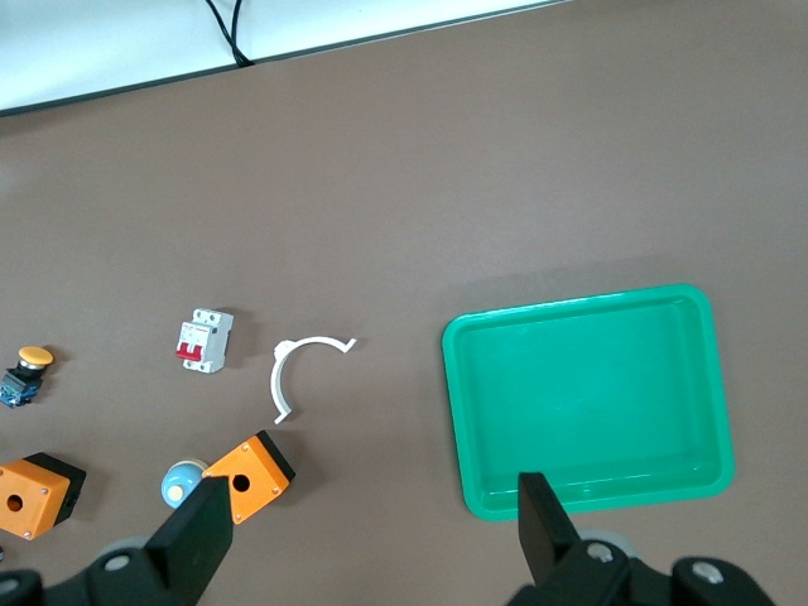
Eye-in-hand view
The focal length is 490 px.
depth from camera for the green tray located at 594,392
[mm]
approximately 622 millimeters
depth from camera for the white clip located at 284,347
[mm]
approximately 646 millimeters
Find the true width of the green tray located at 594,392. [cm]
approximately 32.8 centimeters
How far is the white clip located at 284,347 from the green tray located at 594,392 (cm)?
approximately 40.5 centimeters
